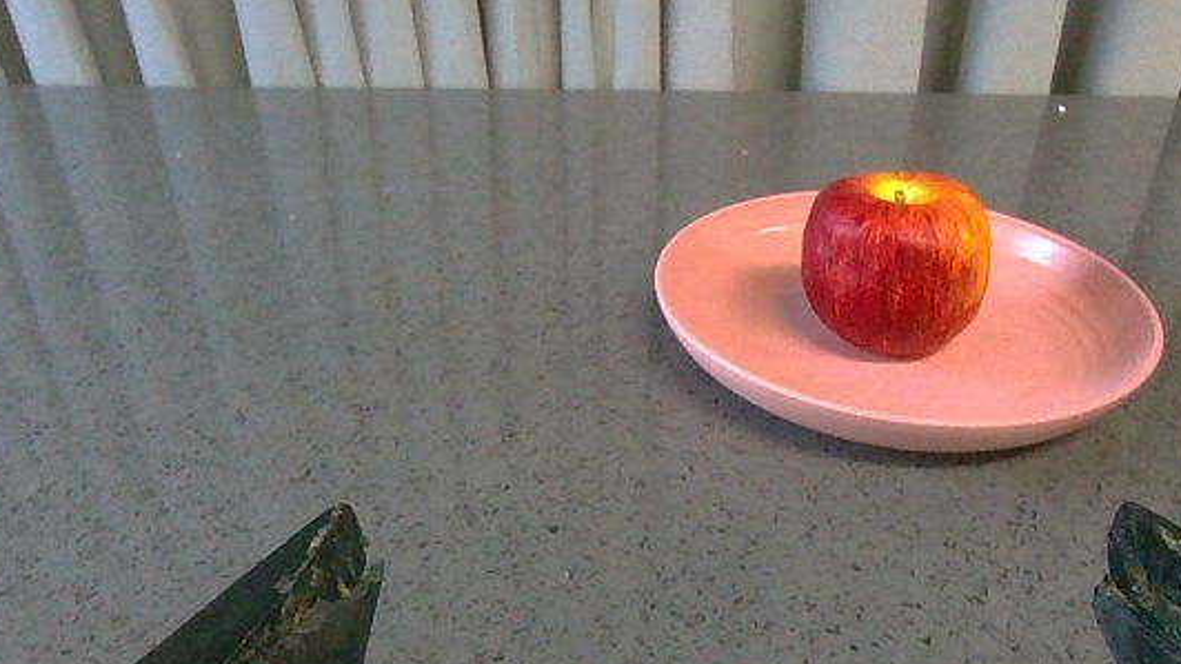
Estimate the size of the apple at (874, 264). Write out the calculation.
Actual span ≈ 6.7 cm
Endpoints: (802, 264), (988, 264)
Apparent span = 988 − 802 = 186 px
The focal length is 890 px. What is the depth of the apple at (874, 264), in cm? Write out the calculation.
Distance = focal length × actual span / apparent span = 890 × 6.7 / 186 = 32.1 cm
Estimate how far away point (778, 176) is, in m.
0.550
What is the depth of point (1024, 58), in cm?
70.1
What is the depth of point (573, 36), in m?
0.695
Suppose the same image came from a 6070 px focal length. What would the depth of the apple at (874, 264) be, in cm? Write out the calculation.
Distance = focal length × actual span / apparent span = 6070 × 6.7 / 186 = 218.7 cm
